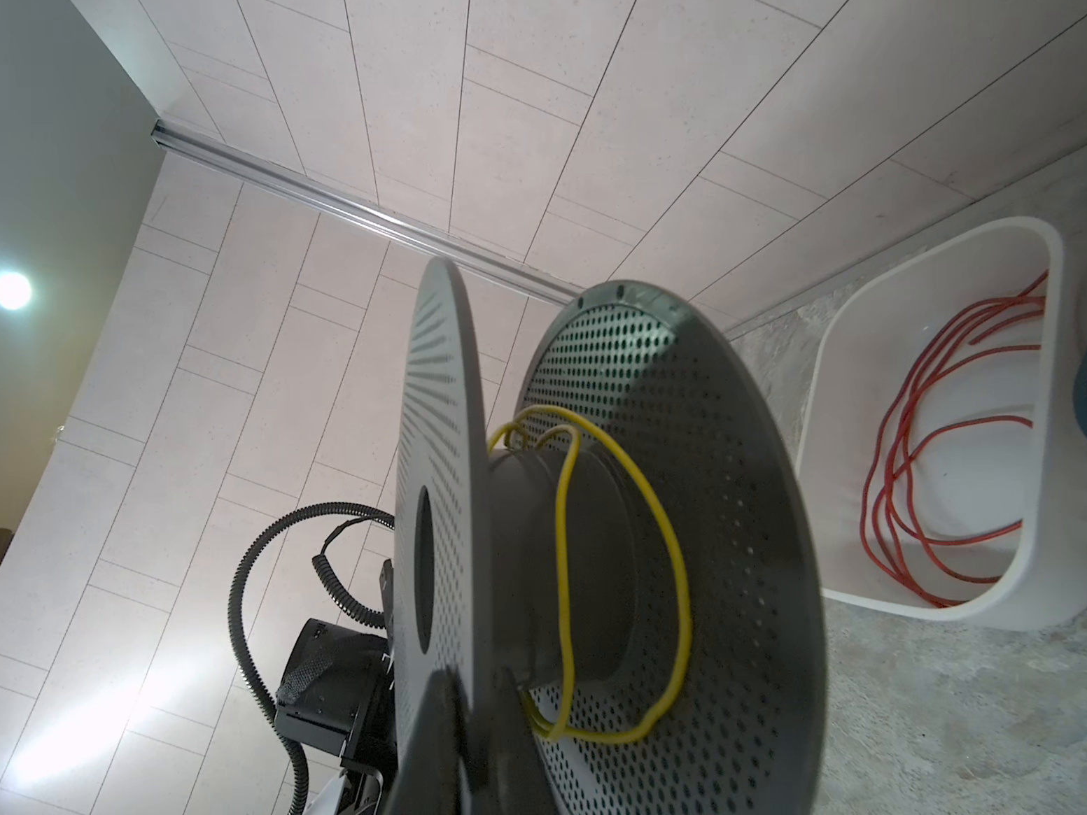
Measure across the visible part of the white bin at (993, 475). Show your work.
Real size ≈ 24.8 cm
Edges: (914, 258), (983, 625)
Size in the image = √((983 − 914)² + (625 − 258)²) = 373 px
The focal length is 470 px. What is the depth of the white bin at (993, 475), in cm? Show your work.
Distance = focal length × real size / size in the image = 470 × 24.8 / 373 = 31.2 cm
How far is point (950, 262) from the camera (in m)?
0.341
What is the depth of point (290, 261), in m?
0.772
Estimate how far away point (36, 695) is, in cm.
70.7
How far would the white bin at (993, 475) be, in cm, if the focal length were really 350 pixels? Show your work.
Distance = focal length × real size / size in the image = 350 × 24.8 / 373 = 23.3 cm
